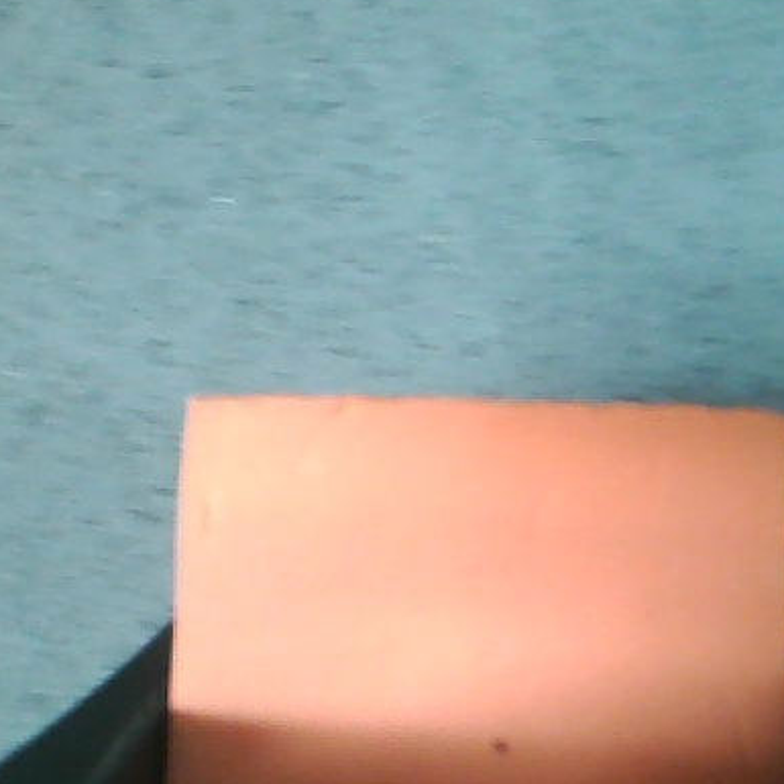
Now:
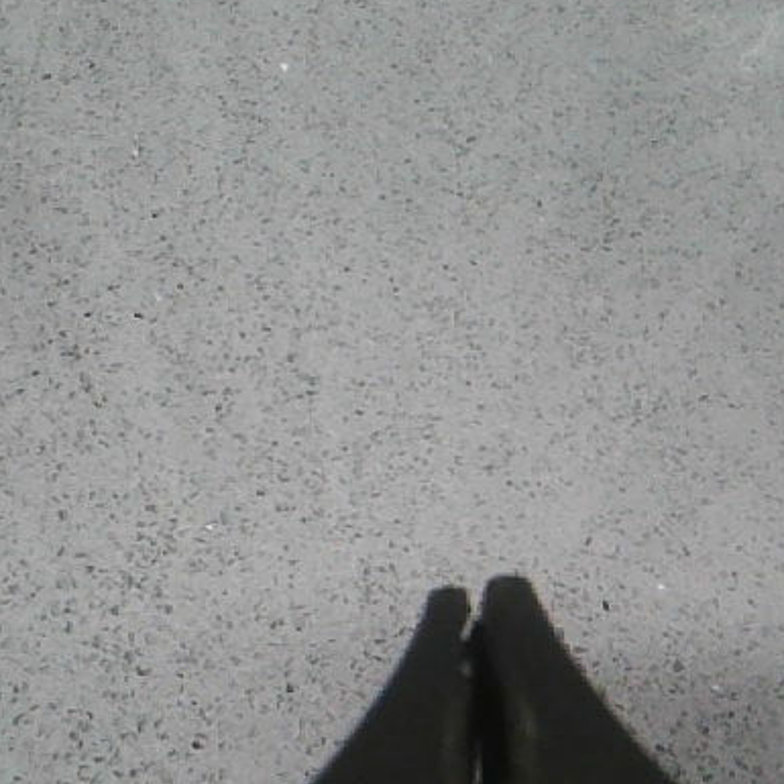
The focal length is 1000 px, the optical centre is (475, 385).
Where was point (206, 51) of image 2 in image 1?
[522, 17]
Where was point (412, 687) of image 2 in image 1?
on the gripper
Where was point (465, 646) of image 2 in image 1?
on the gripper
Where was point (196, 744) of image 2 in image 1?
out of view
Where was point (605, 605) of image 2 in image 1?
out of view
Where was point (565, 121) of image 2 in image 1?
out of view
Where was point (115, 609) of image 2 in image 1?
out of view
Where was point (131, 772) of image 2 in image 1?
out of view
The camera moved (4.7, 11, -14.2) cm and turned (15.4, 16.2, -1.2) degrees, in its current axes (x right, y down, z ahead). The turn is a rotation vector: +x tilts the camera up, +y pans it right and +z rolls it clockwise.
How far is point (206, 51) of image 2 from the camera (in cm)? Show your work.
Same point in image 1: (522, 17)
Lens distortion: small
Corrected for the turn = (522, 17) rotated by (-15.4, -16.2, 1.2) degrees = (244, 295)
Disparity in y = 295 - 51 = 244 px
Pixels from centre = 295 - 385 = -90 px
Depth = (focal length · move down - pixels from centre · move ahead) / disparity = (1000 · 11 - (-90) · (-14.2)) / 244 = (11000 - 1278) / 244 = 9722 / 244 = 39.8 cm
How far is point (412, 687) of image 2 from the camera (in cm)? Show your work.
Same point in image 1: it moves with the camera, so can't triangulate
Depth by eye ≈ 9.0 cm
